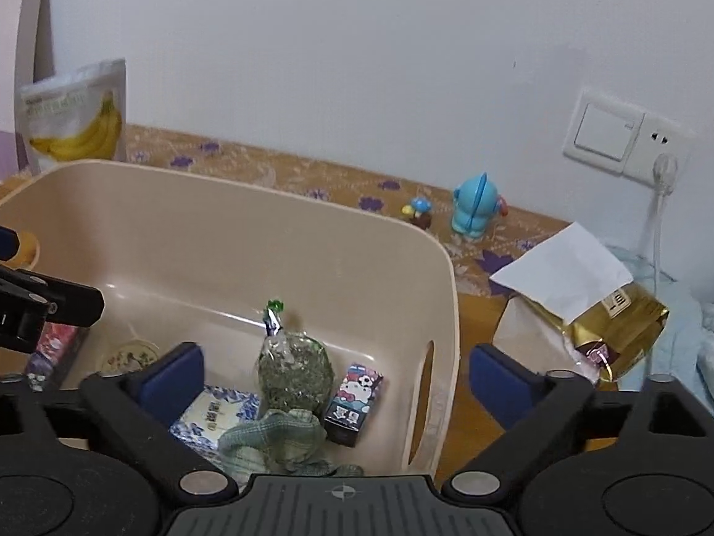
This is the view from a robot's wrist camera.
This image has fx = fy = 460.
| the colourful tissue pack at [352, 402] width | 26 mm |
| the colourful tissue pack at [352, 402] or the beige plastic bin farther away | The beige plastic bin |
